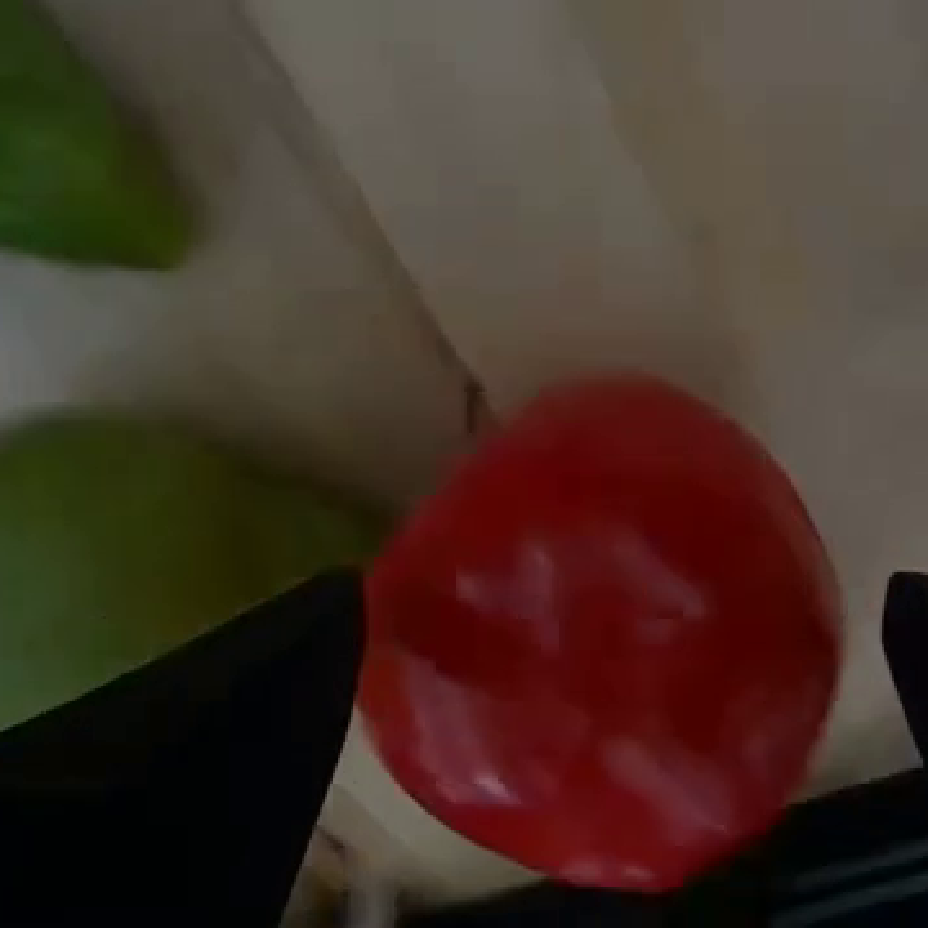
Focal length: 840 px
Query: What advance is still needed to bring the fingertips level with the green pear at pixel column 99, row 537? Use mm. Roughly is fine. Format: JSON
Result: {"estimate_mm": 28}
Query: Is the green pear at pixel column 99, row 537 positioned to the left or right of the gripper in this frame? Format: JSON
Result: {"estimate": "left"}
